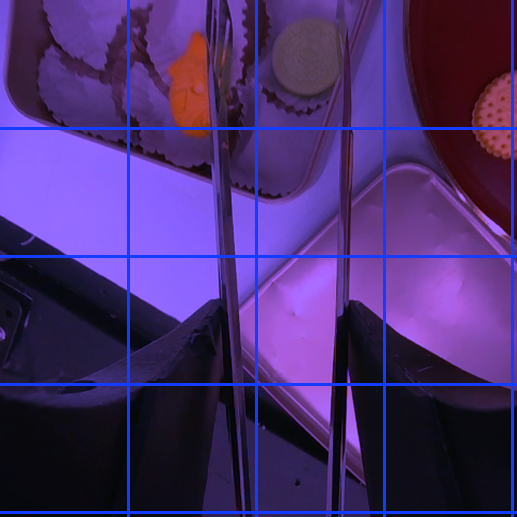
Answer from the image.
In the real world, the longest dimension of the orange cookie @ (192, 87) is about 0.053 m.
